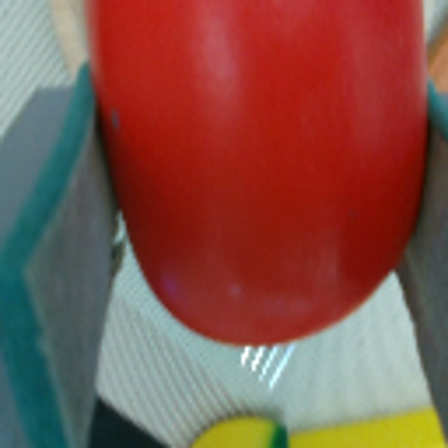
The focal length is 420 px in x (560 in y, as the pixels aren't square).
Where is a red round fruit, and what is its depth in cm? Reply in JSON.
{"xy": [267, 159], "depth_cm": 5.8}
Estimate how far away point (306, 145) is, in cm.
5.8
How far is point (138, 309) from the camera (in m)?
0.19
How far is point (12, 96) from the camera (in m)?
0.15
